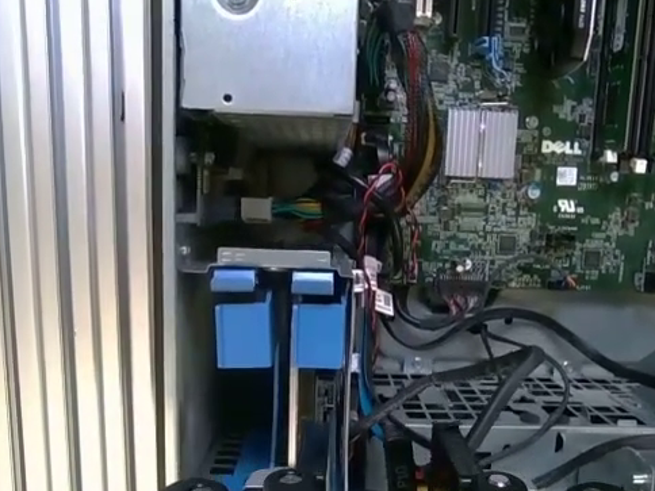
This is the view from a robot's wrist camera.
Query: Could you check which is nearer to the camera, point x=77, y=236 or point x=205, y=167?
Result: point x=205, y=167
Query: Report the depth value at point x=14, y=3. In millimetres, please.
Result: approximately 357 mm
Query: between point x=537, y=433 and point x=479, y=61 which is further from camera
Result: point x=479, y=61
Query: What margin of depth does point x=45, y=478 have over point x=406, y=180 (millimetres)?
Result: approximately 97 mm
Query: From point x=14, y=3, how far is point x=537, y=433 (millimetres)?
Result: approximately 412 mm
